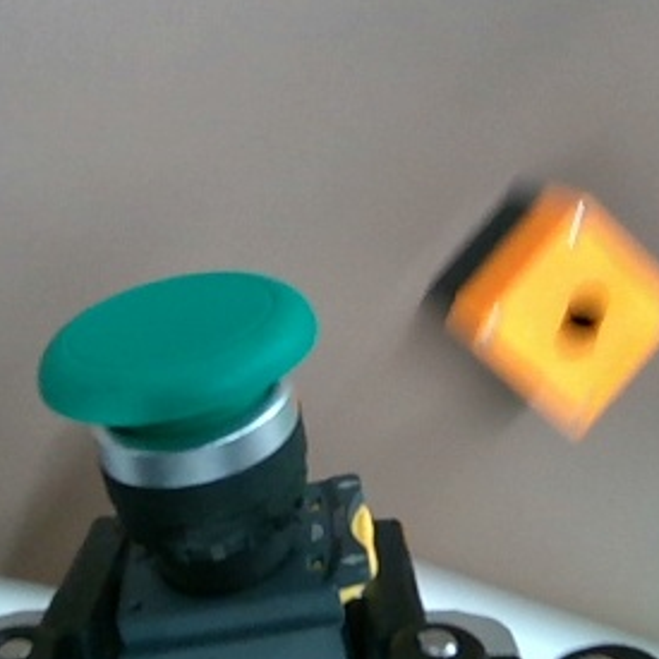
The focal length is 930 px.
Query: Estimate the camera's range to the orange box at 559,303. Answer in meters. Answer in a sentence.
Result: From the viewpoint of this photo, the orange box at 559,303 is 0.41 meters away.
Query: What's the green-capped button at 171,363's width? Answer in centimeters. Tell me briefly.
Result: Measured across, the green-capped button at 171,363 comes to 4 centimeters.
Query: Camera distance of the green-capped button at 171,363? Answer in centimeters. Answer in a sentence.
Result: The green-capped button at 171,363 lies at roughly 12 centimeters from the camera.
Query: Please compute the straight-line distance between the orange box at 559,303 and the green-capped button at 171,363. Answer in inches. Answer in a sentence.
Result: The 3D distance between the orange box at 559,303 and the green-capped button at 171,363 comes to 13 inches.
